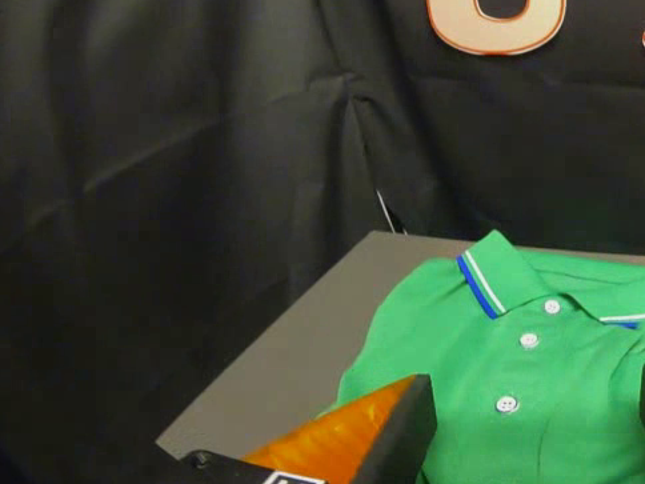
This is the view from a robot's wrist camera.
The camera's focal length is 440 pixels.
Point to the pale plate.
Not found
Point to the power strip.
Not in frame
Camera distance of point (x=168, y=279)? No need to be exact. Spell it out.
Eight hundred twenty-six millimetres
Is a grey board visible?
Yes
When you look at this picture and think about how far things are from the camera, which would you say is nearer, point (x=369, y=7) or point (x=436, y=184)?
Point (x=369, y=7)
